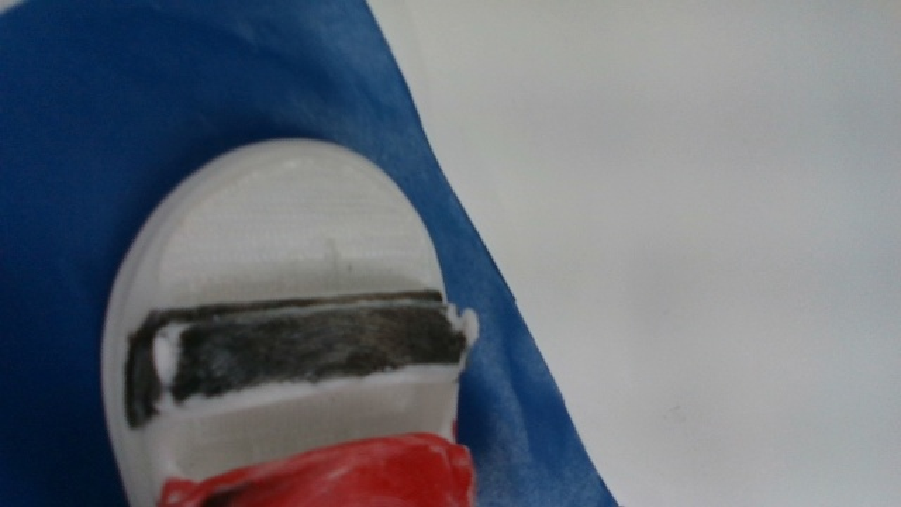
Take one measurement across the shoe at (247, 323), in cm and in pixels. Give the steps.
Real size: about 7.2 cm
Opposite edges: (106, 323), (476, 323)
Apparent size = 476 - 106 = 370 px
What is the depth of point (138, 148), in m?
0.11
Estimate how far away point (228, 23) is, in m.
0.11
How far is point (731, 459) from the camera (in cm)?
17.4
